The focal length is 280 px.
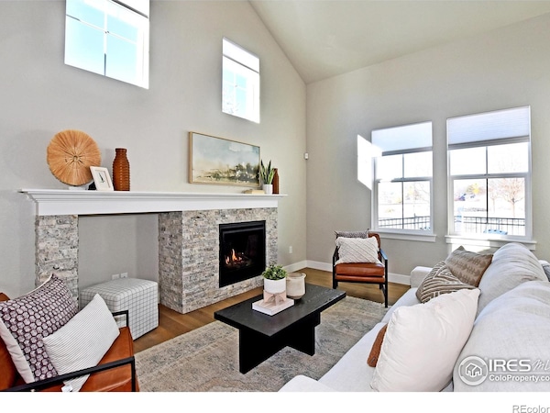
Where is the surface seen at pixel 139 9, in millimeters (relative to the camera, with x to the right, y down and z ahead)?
(-1545, -2251, 3235)

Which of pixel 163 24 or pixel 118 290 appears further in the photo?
pixel 163 24

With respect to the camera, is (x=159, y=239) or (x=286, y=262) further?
(x=286, y=262)

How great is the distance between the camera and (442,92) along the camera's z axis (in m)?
4.07

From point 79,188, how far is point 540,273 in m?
3.67

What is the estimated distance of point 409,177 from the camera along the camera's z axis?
4420 mm

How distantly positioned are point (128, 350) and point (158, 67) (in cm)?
302

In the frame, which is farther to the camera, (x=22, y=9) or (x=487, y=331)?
(x=22, y=9)

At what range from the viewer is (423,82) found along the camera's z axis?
4.23 m

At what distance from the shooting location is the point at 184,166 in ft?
11.8

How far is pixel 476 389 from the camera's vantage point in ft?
2.69

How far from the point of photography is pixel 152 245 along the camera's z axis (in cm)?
359

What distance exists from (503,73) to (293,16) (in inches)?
119

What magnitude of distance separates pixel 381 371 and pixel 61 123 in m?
3.20

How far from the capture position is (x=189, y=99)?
363cm

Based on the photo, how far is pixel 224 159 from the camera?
4015 mm

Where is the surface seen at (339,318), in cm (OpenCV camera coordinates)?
(71, 122, 308)

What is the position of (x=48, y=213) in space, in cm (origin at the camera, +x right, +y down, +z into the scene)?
(-191, 6, 239)

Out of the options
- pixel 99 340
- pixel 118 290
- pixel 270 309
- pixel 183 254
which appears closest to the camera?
pixel 99 340

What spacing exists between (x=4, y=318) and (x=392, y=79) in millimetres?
5153

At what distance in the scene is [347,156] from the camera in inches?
196

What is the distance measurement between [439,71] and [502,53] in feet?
2.37

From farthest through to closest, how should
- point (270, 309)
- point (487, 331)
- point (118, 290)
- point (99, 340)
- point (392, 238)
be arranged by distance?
point (392, 238), point (118, 290), point (270, 309), point (99, 340), point (487, 331)
